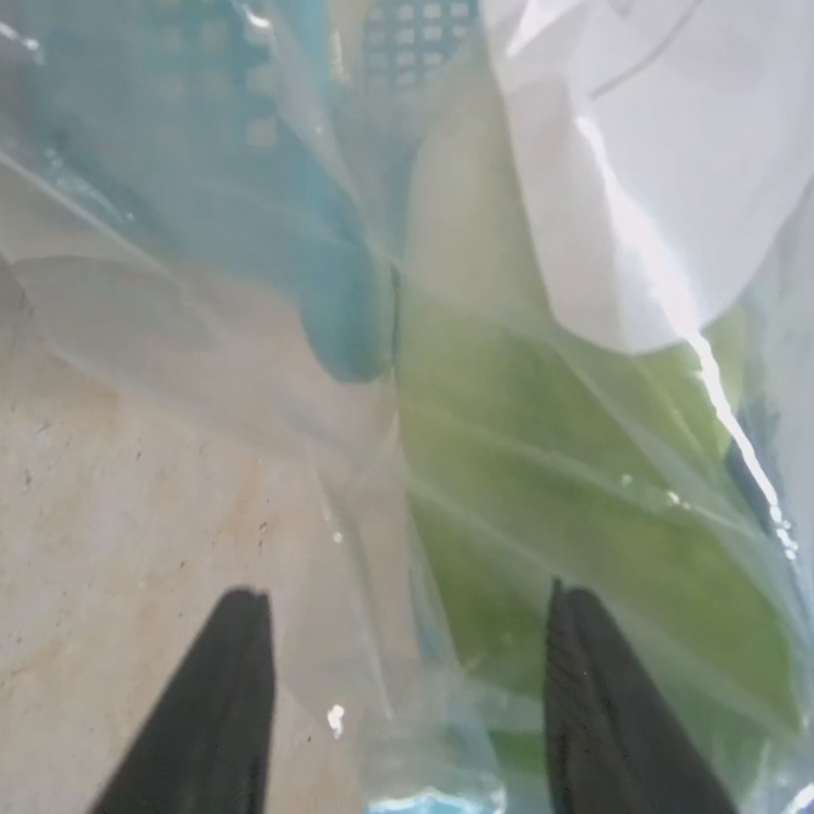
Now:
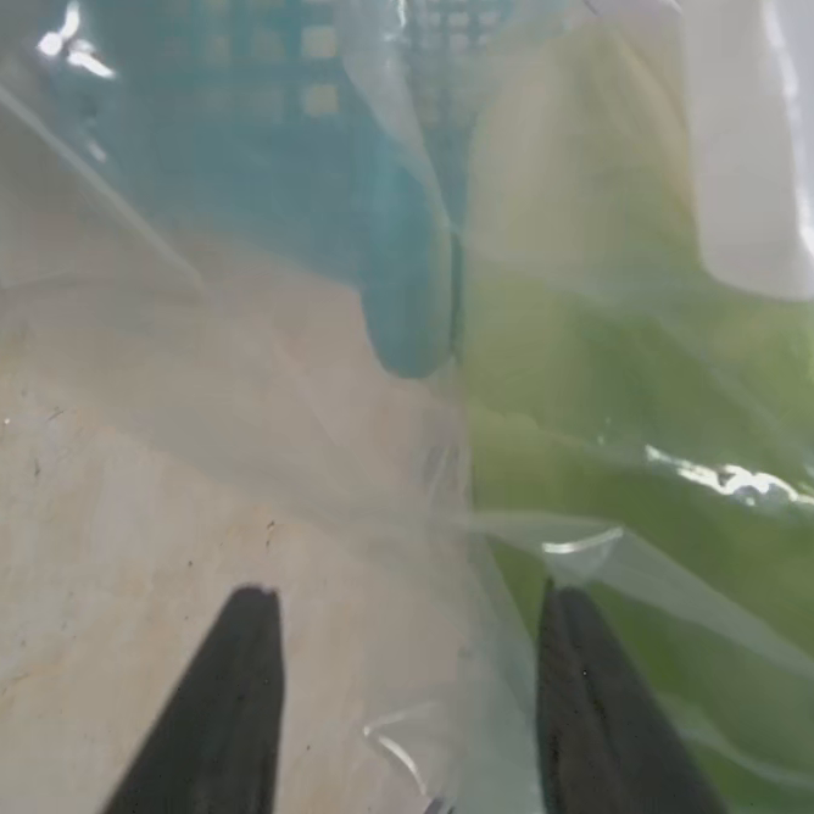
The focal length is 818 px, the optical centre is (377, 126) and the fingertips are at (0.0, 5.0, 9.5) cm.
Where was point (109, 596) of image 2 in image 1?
[102, 595]
